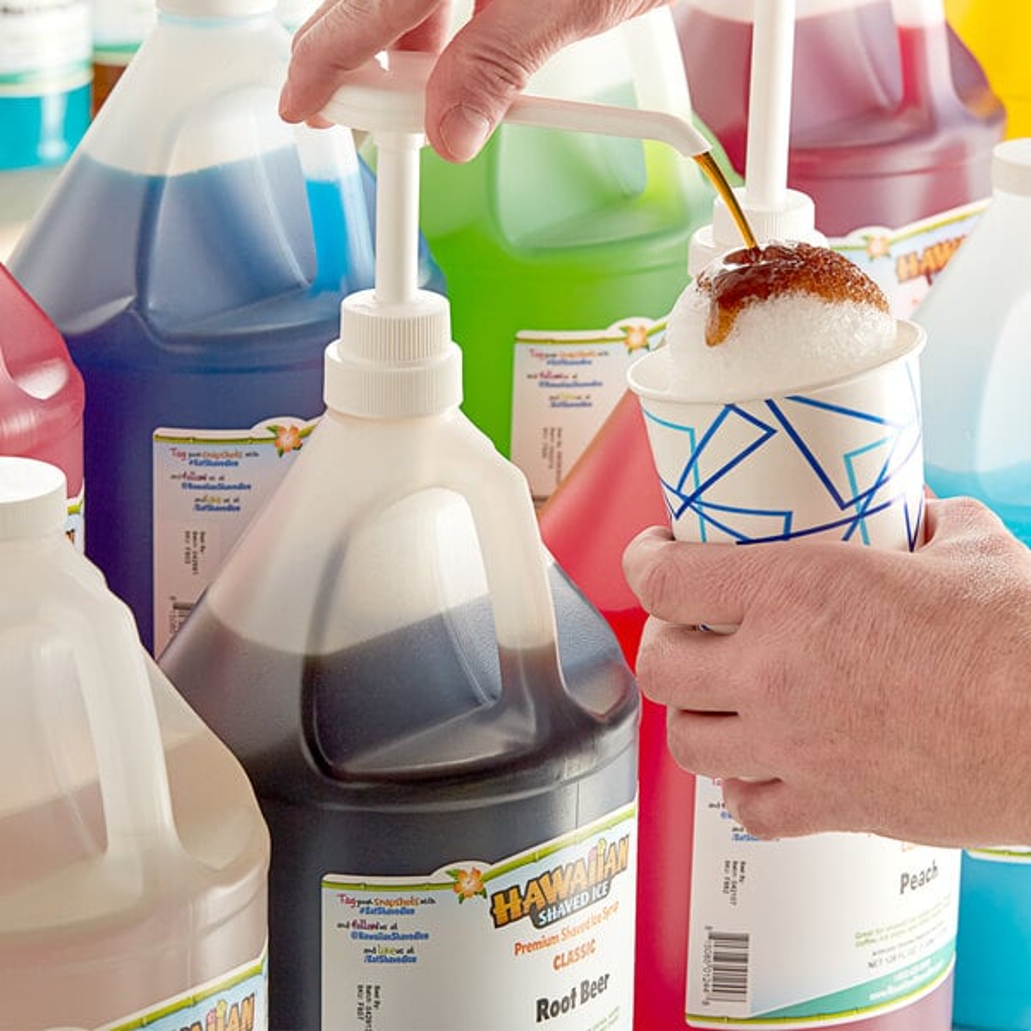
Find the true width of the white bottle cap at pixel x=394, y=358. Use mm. around 43 millimetres
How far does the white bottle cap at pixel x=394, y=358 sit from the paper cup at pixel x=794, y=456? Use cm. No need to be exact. around 14 centimetres
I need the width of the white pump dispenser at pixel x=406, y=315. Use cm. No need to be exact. around 12 centimetres
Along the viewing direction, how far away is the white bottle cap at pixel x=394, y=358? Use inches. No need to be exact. around 40 inches
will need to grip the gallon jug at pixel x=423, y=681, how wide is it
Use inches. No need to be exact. around 5 inches
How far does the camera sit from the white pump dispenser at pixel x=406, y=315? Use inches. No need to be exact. around 40 inches
